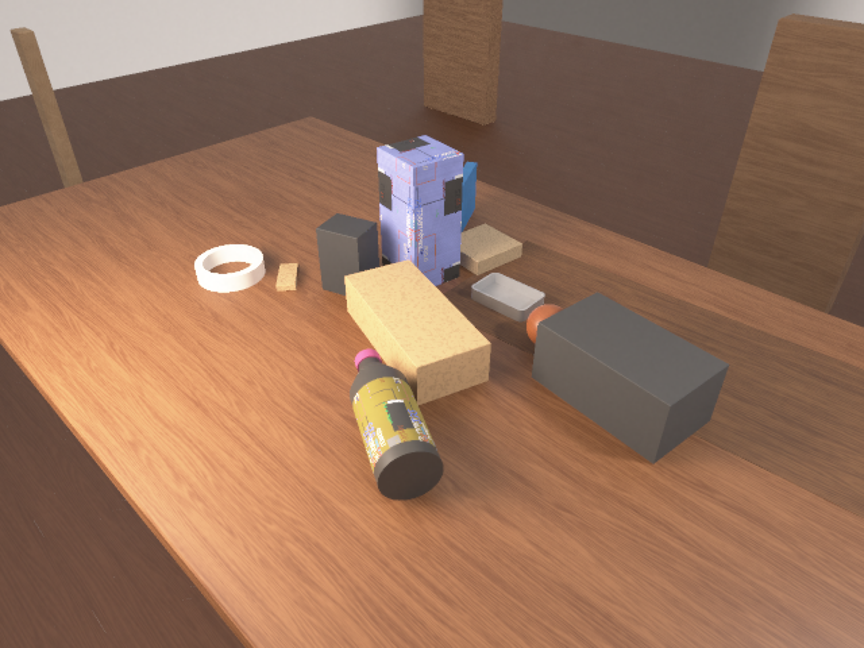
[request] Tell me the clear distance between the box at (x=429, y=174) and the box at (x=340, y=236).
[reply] 2.4 centimeters.
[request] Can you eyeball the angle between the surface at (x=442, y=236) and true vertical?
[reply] 0°.
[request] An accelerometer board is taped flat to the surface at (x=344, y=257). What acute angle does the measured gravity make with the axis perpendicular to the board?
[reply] 90°.
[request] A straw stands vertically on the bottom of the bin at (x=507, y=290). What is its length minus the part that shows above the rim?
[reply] 1.6 centimeters.
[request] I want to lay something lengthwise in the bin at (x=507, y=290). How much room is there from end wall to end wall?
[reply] 8.5 centimeters.
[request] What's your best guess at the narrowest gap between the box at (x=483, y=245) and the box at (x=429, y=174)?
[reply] 2.0 centimeters.
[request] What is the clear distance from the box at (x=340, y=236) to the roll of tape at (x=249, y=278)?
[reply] 9.8 centimeters.
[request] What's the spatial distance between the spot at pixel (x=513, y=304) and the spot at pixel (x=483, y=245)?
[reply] 13.6 centimeters.
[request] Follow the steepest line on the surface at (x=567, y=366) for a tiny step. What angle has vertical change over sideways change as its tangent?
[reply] 90°.
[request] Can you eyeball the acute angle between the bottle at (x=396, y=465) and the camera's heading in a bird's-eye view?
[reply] 18°.
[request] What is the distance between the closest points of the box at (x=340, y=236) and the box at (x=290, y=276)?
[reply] 3.8 centimeters.
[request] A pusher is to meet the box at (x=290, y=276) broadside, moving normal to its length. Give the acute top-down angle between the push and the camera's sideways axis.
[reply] 5°.
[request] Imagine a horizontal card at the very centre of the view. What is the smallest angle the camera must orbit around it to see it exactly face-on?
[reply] 54°.
